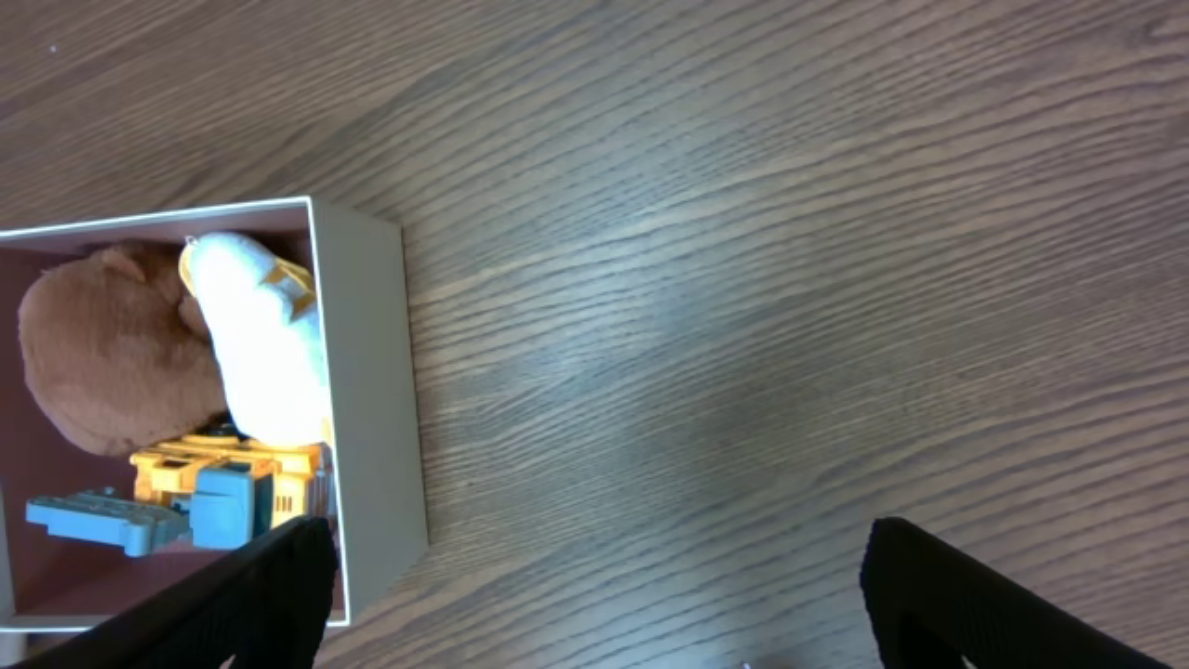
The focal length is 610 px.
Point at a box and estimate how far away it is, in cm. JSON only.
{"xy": [71, 582], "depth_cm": 32.2}
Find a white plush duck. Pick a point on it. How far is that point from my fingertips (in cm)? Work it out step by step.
Where the fingertips would meet: pixel (587, 553), depth ≈ 9.5 cm
White plush duck: pixel (253, 288), depth ≈ 29.8 cm
Ahead = object depth - fingertip depth = 29.8 - 9.5 = 20.3 cm
Right of the fingertips ≈ -16.6 cm
Down from the fingertips ≈ -5.6 cm
Straight-line distance = sqrt(ahead^2 + right^2 + down^2) = sqrt(20.3^2 + (-16.6)^2 + (-5.6)^2) = 26.8 cm
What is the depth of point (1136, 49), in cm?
30.2
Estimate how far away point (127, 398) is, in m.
0.297
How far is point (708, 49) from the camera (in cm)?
33.0
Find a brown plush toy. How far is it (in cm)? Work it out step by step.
Pixel: (121, 368)
Edge pixels: (82, 261), (148, 444)
Size in the image = sqrt((148 - 82)^2 + (444 - 261)^2) = 195 px
Physical size ≈ 9.9 cm
Distance from the camera = focal length * physical size / size in the image = 610 * 9.9 / 195 = 31.0 cm
